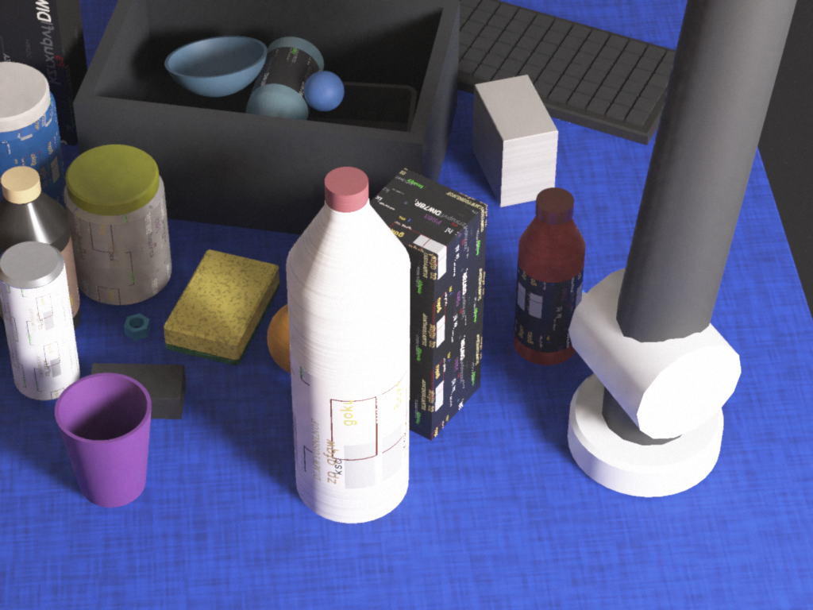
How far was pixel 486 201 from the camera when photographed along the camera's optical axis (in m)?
1.99

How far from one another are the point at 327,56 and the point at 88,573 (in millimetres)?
589

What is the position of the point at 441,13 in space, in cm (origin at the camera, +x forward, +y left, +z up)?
(200.3, -3.2, 26.0)

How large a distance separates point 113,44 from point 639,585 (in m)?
0.67

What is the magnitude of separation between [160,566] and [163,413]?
0.15 metres

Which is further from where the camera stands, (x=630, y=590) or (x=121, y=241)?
(x=121, y=241)

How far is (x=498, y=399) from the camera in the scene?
71.74 inches

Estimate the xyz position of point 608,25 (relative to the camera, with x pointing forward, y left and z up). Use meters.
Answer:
(2.177, -0.196, 0.271)

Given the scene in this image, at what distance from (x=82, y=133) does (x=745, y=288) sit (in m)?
0.58

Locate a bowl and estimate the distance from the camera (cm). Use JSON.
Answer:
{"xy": [217, 64], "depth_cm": 201.9}

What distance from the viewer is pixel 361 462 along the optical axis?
5.513ft

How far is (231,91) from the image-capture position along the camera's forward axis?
1967 millimetres

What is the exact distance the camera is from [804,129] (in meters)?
3.21

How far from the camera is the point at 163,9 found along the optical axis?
2054 millimetres

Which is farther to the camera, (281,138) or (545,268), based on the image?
(281,138)

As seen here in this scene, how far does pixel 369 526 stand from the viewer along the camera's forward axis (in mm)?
1726

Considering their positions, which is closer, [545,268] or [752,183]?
[545,268]

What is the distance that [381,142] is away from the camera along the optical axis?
1871 mm

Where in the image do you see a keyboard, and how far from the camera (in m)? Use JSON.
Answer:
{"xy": [567, 67], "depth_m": 2.108}
